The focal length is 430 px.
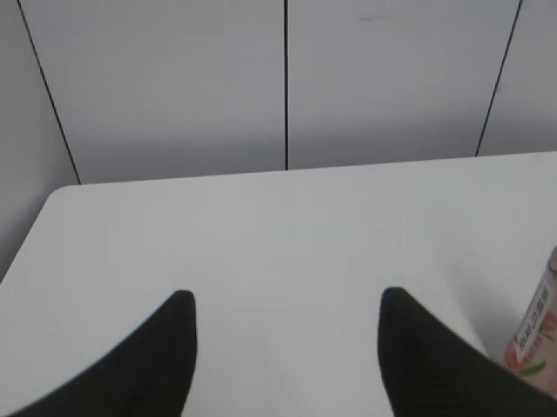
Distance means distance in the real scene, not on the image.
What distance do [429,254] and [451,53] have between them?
393 millimetres

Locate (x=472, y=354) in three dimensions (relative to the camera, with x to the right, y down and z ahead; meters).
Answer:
(0.037, 0.031, 0.082)

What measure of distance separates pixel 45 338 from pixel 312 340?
30.0 centimetres

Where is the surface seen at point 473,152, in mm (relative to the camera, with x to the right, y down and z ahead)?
(401, -86, 888)

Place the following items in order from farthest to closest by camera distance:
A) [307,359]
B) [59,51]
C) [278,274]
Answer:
[59,51], [278,274], [307,359]

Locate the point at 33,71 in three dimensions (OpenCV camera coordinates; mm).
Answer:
(-406, -204, 716)

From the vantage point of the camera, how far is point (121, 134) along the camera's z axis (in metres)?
0.809

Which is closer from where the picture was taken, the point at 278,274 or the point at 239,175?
the point at 278,274

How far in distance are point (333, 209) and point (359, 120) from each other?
239 mm

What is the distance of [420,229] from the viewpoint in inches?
24.95

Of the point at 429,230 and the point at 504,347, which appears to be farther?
the point at 429,230

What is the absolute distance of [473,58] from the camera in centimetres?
78.0

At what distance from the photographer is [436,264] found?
1.886 feet

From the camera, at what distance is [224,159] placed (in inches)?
33.59

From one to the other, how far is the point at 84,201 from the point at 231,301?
0.342 meters

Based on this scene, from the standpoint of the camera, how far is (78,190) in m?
0.739

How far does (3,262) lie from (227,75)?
0.460 meters

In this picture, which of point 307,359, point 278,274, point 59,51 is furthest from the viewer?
point 59,51

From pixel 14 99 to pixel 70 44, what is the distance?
0.425ft

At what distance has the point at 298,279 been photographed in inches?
21.91

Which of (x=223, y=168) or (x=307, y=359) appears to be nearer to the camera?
(x=307, y=359)

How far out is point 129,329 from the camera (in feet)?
1.627

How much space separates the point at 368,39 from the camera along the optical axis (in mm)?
750
